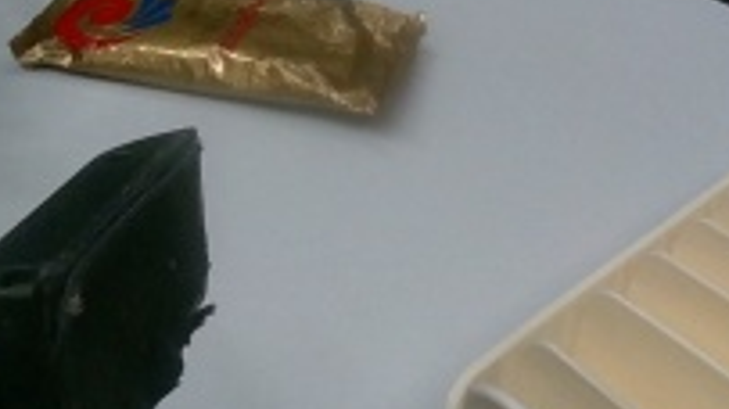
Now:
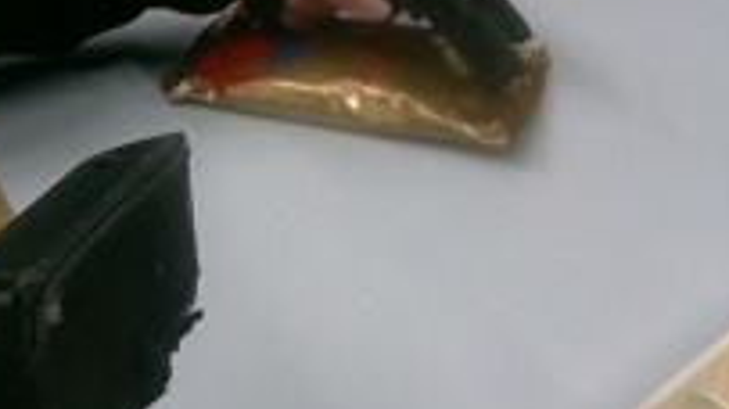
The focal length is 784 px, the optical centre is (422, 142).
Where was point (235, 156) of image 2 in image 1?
[93, 122]
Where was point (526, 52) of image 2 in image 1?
[400, 19]
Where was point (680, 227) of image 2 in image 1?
[543, 194]
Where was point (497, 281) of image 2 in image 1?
[358, 246]
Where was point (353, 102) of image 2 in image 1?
[218, 67]
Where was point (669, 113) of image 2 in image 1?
[540, 85]
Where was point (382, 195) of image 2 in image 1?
[245, 161]
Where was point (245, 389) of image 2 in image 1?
hidden
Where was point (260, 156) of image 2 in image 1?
[117, 120]
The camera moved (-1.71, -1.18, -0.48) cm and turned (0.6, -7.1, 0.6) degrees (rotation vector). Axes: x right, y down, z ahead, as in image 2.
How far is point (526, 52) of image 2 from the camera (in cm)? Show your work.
In image 1: (400, 19)
Lens distortion: small
Corrected for the turn = (400, 19) rotated by (-0.6, 7.1, -0.6) degrees = (496, 27)
Shift in x = 496 − 526 = -30 px
Pixels from centre = 496 − 422 = 74 px
Depth = (focal length × move right − pixels from centre × move ahead) ÷ shift = (784 × (-1.71) − 74 × (-0.48)) ÷ (-30) = (-1340.64 − (-35.52)) ÷ (-30) = -1305.12 ÷ (-30) = 43.5 cm
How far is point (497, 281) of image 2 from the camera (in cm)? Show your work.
In image 1: (358, 246)
Lens distortion: small
Corrected for the turn = (358, 246) rotated by (-0.6, 7.1, -0.6) degrees = (456, 254)
Shift in x = 456 − 497 = -41 px
Pixels from centre = 456 − 422 = 34 px
Depth = (focal length × move right − pixels from centre × move ahead) ÷ shift = (784 × (-1.71) − 34 × (-0.48)) ÷ (-41) = (-1340.64 − (-16.32)) ÷ (-41) = -1324.32 ÷ (-41) = 32.3 cm
